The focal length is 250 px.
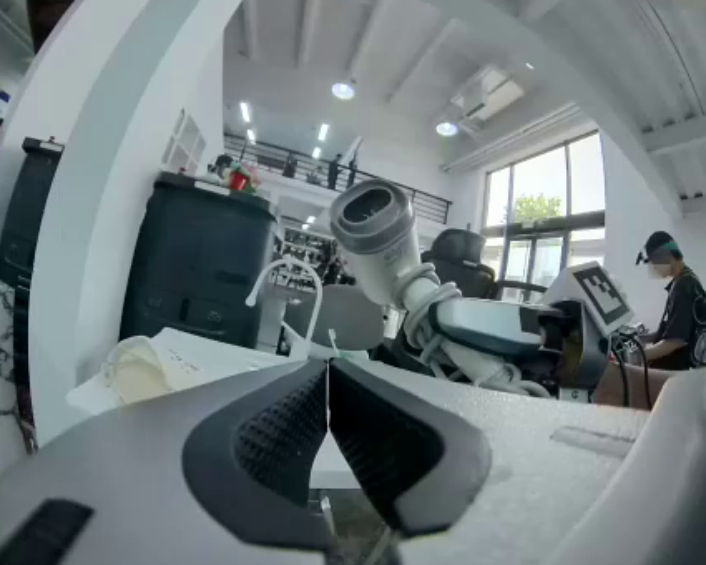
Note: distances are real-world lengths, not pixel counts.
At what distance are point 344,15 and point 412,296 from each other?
6.043 meters

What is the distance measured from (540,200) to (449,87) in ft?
11.065

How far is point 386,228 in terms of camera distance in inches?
7.50

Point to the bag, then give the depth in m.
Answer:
(140, 369), 0.421 m

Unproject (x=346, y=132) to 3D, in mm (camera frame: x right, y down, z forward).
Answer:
(-123, -4066, 6013)

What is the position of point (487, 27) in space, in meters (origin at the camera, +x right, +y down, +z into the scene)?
(2.625, -4.388, 2.823)

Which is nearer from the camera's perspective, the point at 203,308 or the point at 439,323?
the point at 439,323

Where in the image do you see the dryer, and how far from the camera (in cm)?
(371,226), 19.4 cm

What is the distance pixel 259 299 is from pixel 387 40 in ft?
19.089

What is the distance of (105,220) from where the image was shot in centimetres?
49.7

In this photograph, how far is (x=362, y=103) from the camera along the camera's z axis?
5.532 meters

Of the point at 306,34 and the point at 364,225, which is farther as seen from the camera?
the point at 306,34

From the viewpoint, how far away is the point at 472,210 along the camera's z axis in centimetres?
649.7

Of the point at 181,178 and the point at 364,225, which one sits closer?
the point at 364,225

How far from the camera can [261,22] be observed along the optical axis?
3.311 meters

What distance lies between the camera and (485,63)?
3.680 m

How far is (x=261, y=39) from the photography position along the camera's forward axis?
12.286ft

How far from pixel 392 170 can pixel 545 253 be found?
14.466 feet

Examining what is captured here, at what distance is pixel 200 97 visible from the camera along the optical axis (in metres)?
2.010
